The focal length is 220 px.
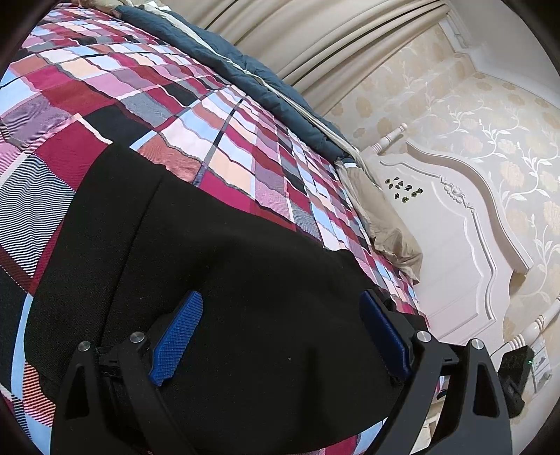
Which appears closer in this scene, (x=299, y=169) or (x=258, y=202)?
(x=258, y=202)

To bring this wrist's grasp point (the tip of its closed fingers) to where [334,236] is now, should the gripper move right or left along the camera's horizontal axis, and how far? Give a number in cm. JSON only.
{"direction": "right", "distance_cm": 10.5}

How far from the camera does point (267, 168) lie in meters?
0.354

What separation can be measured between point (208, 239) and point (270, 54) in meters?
1.610

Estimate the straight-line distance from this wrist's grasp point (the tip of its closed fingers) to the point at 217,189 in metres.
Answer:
0.129

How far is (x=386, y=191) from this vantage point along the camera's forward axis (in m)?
1.161

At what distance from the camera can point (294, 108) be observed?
77.9 centimetres

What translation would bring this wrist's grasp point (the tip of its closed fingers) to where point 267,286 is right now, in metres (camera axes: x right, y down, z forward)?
(-0.009, 0.001, 0.015)

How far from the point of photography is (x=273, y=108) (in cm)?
72.5

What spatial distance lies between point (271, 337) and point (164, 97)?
320 mm

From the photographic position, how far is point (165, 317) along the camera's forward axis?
7.9 cm

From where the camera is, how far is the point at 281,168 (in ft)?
1.354

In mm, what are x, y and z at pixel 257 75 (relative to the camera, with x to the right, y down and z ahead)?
(-88, -620, 670)

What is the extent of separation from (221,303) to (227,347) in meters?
0.026

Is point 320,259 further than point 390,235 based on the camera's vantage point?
No

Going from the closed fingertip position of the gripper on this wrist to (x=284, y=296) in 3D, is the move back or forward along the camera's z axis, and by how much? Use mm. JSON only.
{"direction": "forward", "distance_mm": 24}

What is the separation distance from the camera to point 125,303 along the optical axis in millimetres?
74

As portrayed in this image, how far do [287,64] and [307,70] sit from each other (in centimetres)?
14.6

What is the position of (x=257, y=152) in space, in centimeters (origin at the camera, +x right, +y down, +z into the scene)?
(-4.1, -14.9, 37.1)

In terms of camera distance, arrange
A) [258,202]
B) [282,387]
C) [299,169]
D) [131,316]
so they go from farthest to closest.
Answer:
[299,169] → [258,202] → [282,387] → [131,316]

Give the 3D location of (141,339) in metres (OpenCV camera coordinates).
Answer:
(-0.054, 0.041, 0.063)

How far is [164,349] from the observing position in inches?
2.56

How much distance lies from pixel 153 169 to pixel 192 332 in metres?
0.094

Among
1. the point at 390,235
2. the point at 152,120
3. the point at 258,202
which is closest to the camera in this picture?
the point at 152,120

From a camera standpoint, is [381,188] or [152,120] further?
[381,188]

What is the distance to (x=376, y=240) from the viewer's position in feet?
1.985

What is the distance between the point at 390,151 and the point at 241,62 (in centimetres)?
119.6
